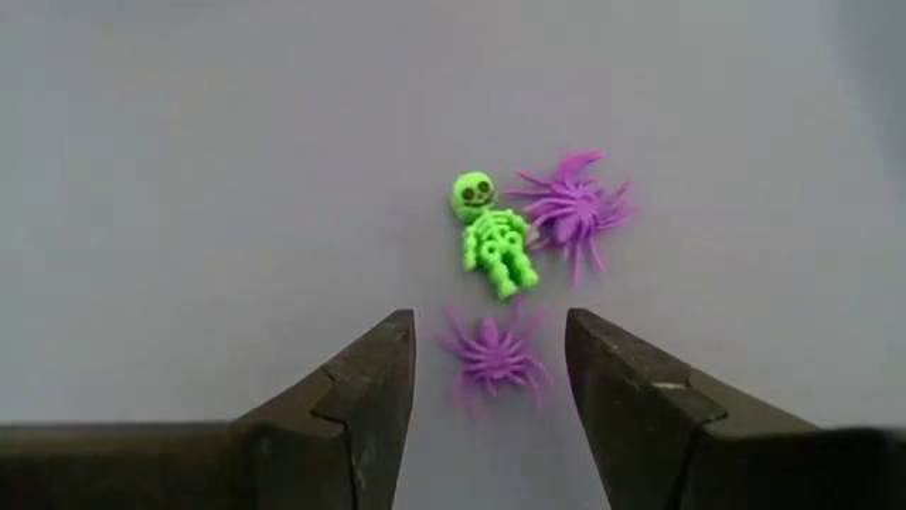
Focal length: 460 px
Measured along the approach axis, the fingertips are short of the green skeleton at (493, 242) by 0.019 metres.
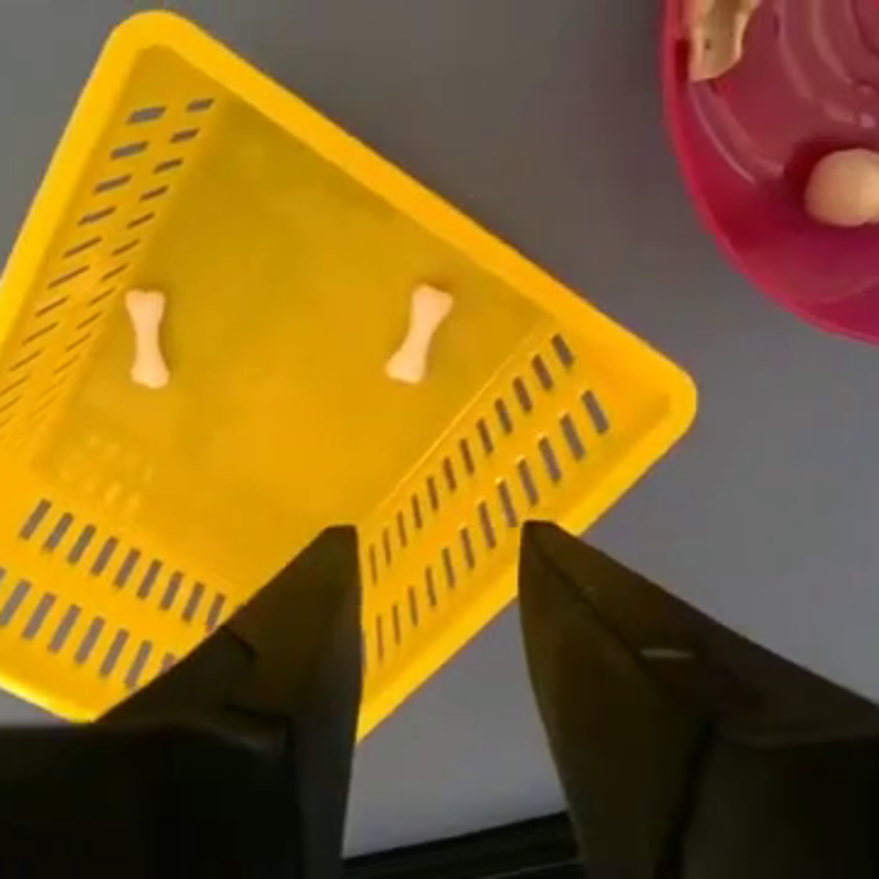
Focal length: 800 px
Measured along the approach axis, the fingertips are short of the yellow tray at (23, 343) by 0.051 metres.
